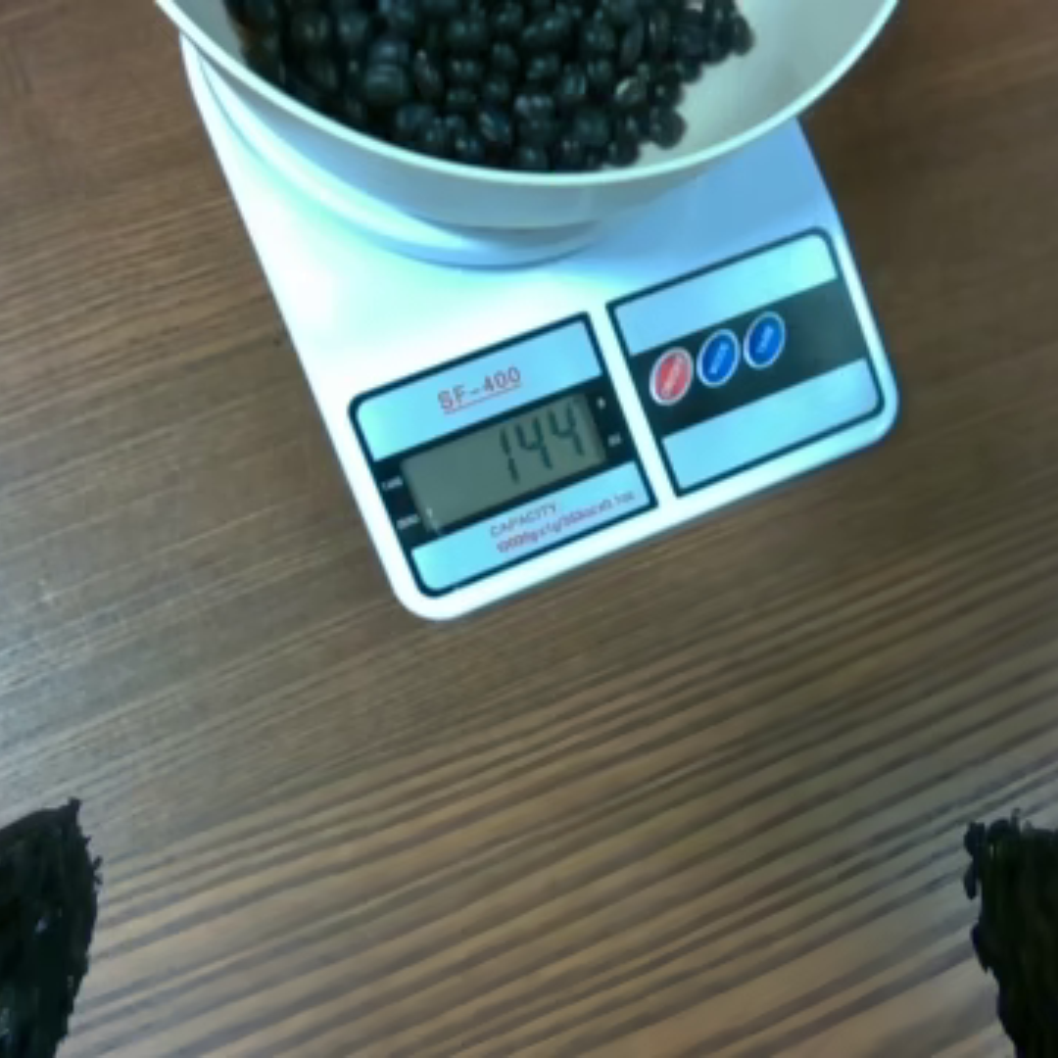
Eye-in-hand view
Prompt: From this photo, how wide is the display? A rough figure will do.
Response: About 20 millimetres.

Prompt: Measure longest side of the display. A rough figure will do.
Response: About 50 millimetres.

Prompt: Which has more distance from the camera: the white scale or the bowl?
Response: The white scale.

